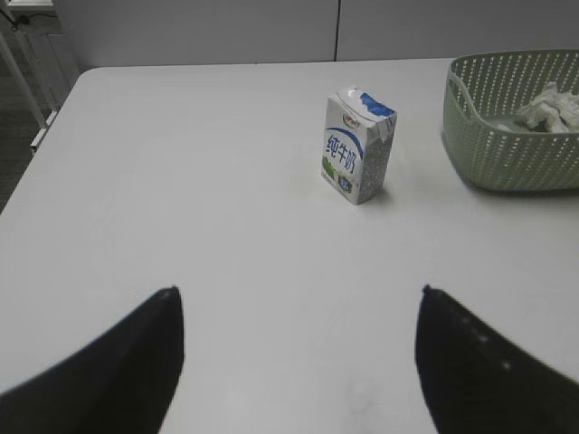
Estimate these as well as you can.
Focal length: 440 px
Prompt: distance gripper fingertips→the milk carton at <355, 146>?
[a] 0.157 m
[b] 0.343 m
Response: [b] 0.343 m

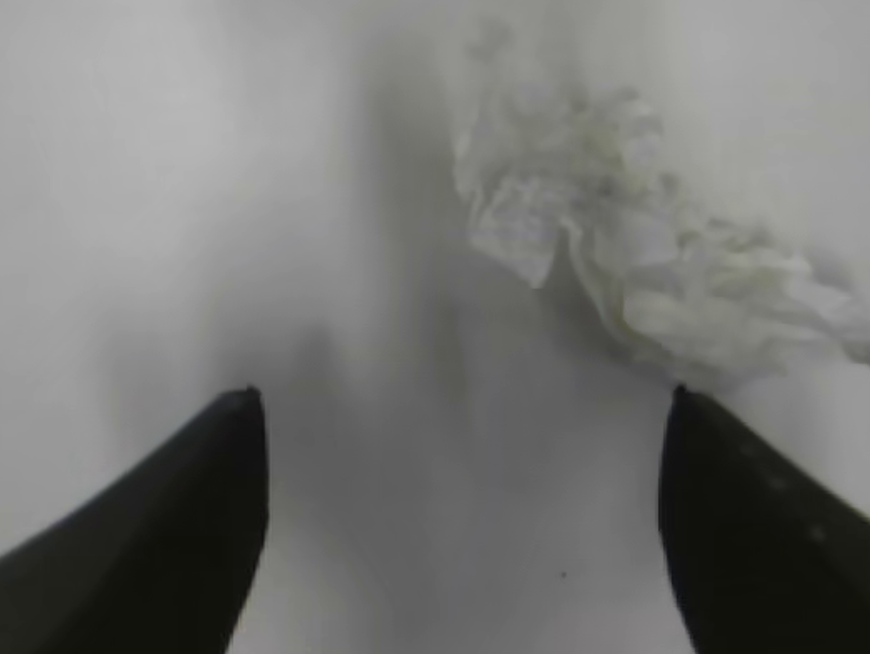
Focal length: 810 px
Prompt: distance gripper fingertips→the long paper wad at <645, 262>?
[a] 0.038 m
[b] 0.066 m
[c] 0.022 m
Response: [b] 0.066 m

